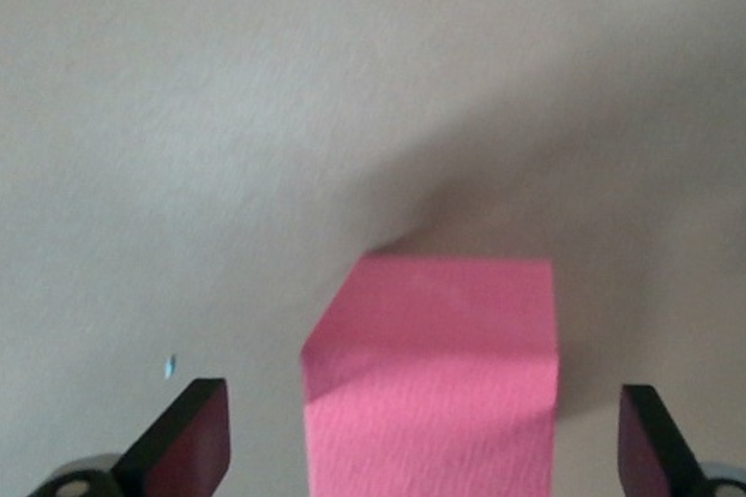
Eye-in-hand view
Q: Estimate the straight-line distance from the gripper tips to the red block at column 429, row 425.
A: 0.9 cm
